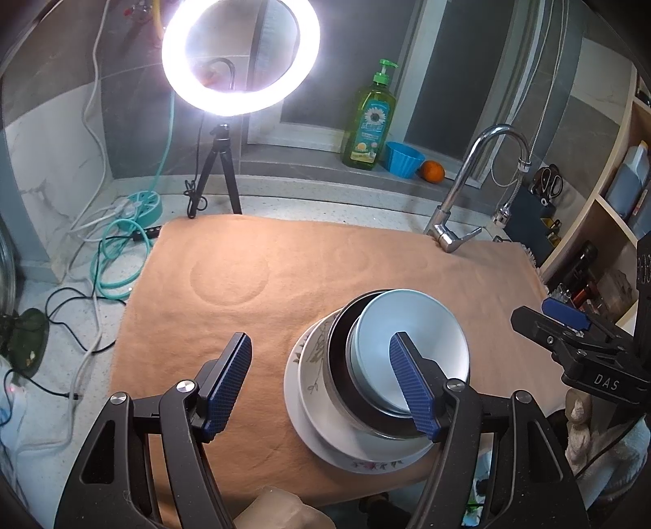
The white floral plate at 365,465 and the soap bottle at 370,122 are 0.600 meters apart.
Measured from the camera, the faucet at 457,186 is 0.436 meters away.
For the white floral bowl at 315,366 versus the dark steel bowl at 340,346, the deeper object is the white floral bowl.
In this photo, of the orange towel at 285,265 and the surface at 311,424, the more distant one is the orange towel at 285,265.
